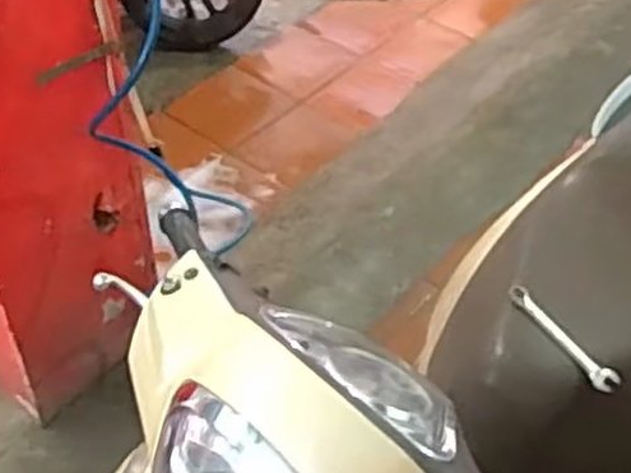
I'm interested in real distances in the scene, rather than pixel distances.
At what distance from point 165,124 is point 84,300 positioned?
1114 millimetres

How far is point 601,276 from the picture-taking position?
1172 millimetres

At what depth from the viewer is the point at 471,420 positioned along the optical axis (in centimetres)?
108.3

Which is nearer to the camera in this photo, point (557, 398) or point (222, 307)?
point (222, 307)

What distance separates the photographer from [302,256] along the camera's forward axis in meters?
2.164

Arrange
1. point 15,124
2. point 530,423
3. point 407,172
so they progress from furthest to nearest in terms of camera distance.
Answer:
point 407,172 → point 15,124 → point 530,423

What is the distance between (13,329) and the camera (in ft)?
5.235

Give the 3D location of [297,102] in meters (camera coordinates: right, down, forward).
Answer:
(-0.060, -0.436, 2.927)

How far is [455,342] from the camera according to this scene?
1226 mm

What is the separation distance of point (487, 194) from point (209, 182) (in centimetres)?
73.0

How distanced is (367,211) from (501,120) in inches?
18.01

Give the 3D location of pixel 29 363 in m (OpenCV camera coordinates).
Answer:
(-0.541, 0.241, 1.662)

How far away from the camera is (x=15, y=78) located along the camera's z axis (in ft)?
4.359

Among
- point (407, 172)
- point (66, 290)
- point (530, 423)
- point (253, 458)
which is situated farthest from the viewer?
point (407, 172)

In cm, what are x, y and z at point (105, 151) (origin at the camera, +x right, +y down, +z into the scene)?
(-36.9, -15.0, 155.2)

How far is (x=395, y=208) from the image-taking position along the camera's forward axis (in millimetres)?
2269

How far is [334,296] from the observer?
6.952 ft

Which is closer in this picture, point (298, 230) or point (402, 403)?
point (402, 403)

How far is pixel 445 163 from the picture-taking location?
232.3 cm

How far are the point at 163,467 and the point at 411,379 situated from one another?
0.726 feet

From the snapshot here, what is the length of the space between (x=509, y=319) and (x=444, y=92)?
4.661 feet

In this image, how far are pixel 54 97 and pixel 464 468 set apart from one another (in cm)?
99.2

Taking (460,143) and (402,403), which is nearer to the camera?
(402,403)
